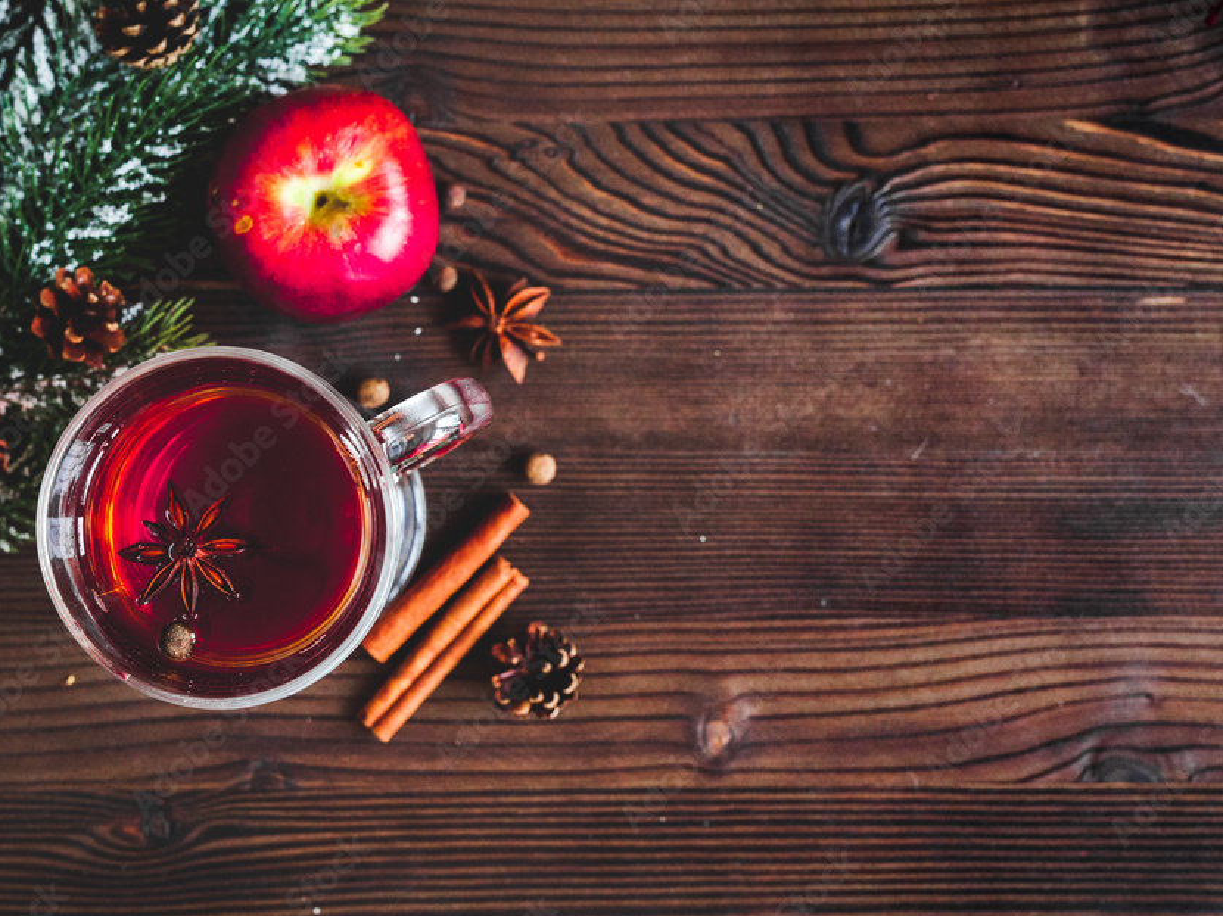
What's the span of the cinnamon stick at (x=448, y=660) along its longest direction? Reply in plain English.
The longest measurement of the cinnamon stick at (x=448, y=660) is around 3.0 inches.
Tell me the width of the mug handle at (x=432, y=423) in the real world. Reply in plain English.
The mug handle at (x=432, y=423) has a width of 0.7 inches.
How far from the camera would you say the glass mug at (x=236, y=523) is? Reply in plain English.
Seen from the camera, the glass mug at (x=236, y=523) lies at a depth of 11.8 inches.
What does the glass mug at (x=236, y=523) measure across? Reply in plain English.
From the image, the width of the glass mug at (x=236, y=523) is estimated at 5.0 inches.
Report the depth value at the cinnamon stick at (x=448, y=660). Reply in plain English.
The image puts the cinnamon stick at (x=448, y=660) at a depth of 15.3 inches.
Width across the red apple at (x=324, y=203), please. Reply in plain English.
The red apple at (x=324, y=203) measures 2.8 inches across.
